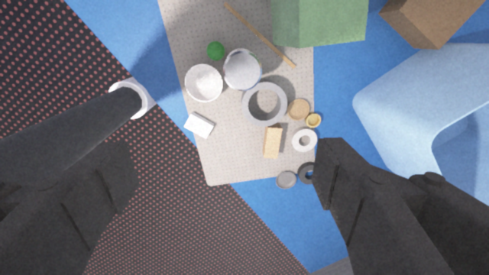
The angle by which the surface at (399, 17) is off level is 90°.
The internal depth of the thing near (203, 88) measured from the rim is 4 cm.
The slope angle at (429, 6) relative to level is 0°.
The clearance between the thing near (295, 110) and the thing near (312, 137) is 2 cm.
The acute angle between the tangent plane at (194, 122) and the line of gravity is 89°.
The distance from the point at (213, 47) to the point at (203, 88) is 10 cm.
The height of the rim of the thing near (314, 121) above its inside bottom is 1 cm.
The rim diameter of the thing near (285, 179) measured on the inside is 6 cm.
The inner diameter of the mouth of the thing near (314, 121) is 3 cm.
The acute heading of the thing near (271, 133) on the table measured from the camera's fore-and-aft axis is 10°.
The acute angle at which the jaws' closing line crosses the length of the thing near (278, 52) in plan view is 40°.
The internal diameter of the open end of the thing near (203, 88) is 8 cm.
